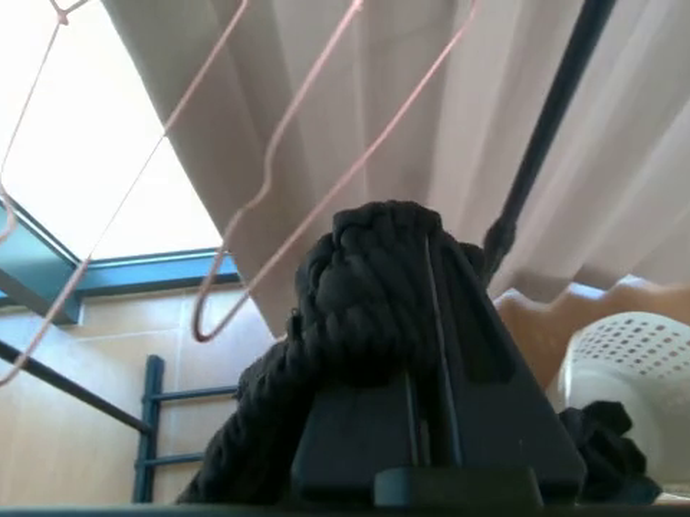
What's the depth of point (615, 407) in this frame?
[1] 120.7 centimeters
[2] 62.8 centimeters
1
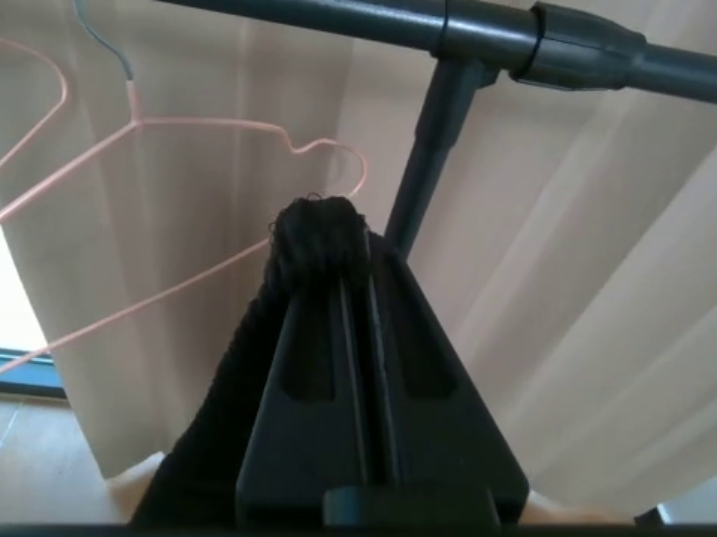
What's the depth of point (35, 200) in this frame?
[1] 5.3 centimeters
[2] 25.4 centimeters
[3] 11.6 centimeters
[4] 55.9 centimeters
4
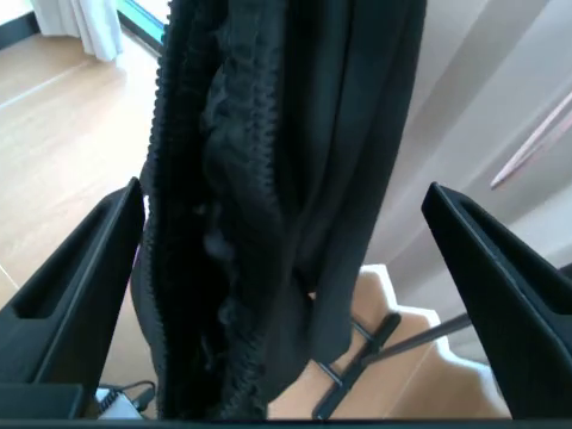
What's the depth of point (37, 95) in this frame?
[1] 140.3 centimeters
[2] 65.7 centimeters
1
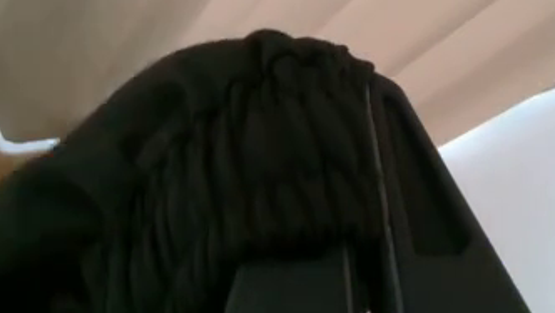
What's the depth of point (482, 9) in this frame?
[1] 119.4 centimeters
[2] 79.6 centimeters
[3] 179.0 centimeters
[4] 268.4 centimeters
2
